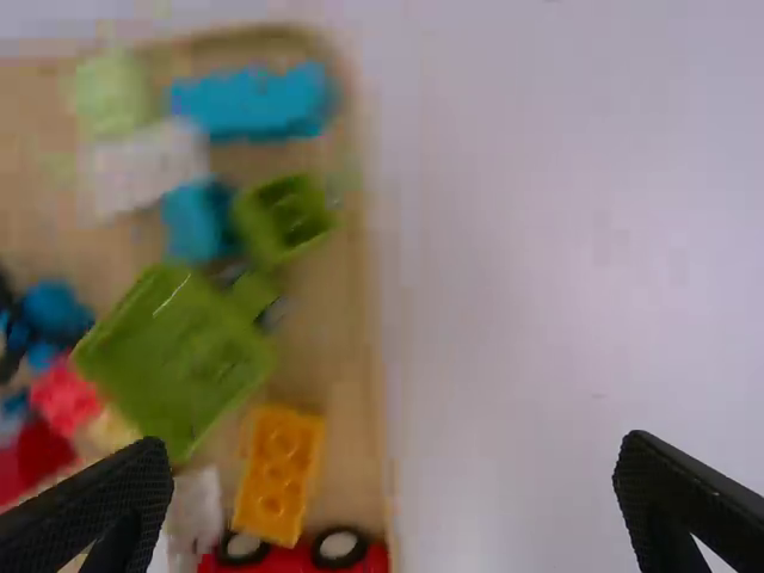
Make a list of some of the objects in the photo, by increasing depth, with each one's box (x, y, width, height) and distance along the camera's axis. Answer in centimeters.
1. green toy block: [72, 264, 203, 199], 19.5 cm
2. blue toy brick: [161, 179, 77, 86], 20.0 cm
3. blue toy brick: [170, 62, 165, 80], 20.2 cm
4. green toy block: [233, 174, 102, 95], 20.5 cm
5. white toy block: [80, 118, 130, 103], 21.5 cm
6. green toy block: [73, 51, 85, 87], 22.0 cm
7. orange toy brick: [233, 406, 92, 142], 22.2 cm
8. red toy block: [30, 358, 74, 79], 23.3 cm
9. blue toy brick: [0, 281, 94, 91], 24.0 cm
10. red toy block: [0, 419, 76, 88], 24.2 cm
11. white toy block: [167, 466, 57, 93], 24.5 cm

